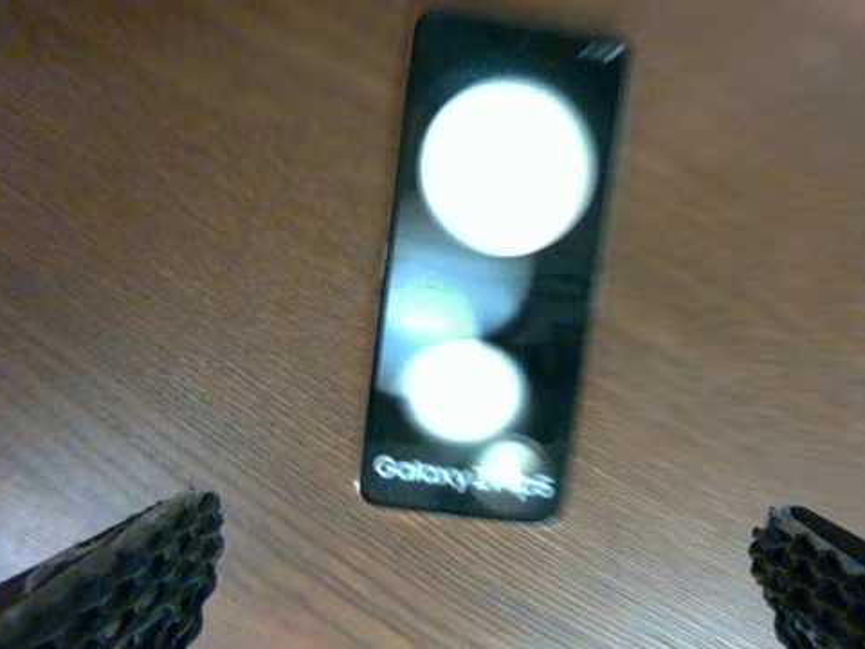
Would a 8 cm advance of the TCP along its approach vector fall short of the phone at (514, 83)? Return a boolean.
True
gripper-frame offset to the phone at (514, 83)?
Right 0.5 cm / up 5.8 cm / forward 14.6 cm
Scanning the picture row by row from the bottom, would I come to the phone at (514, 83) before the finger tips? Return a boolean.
False
